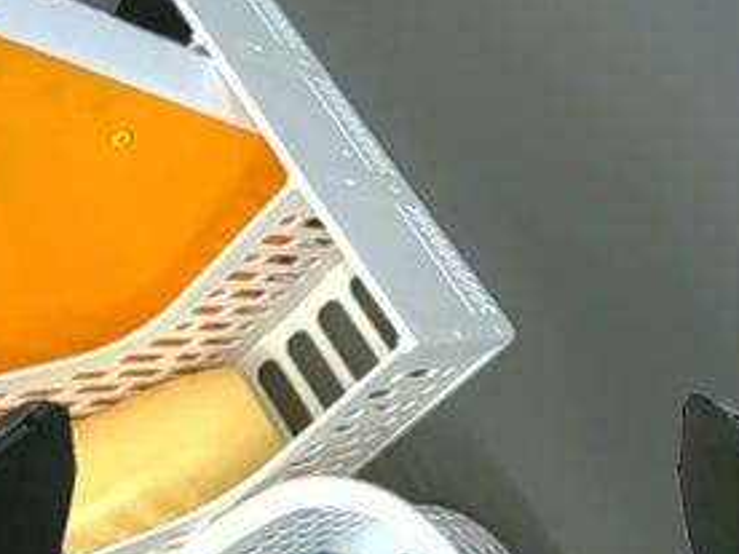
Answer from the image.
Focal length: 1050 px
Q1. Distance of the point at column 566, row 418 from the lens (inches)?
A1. Its depth is about 17.4 inches.

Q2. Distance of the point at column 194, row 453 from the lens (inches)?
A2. Its depth is about 18.1 inches.

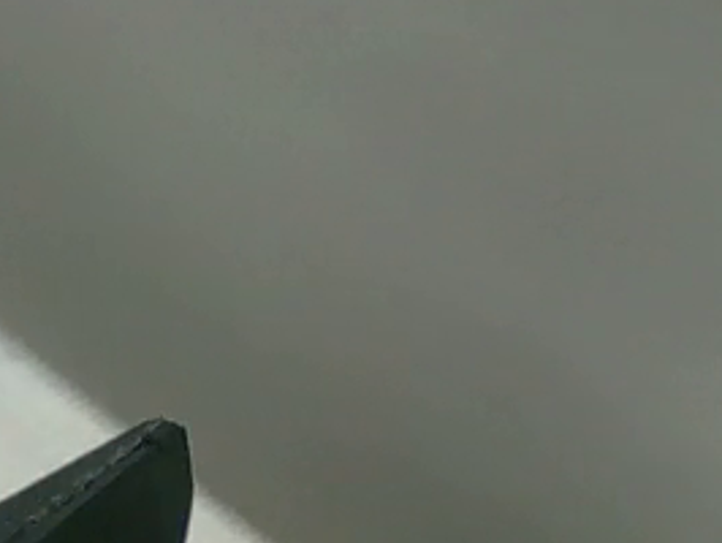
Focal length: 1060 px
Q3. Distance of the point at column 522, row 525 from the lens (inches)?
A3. Its depth is about 14.5 inches.

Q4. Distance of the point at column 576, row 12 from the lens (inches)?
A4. Its depth is about 13.7 inches.

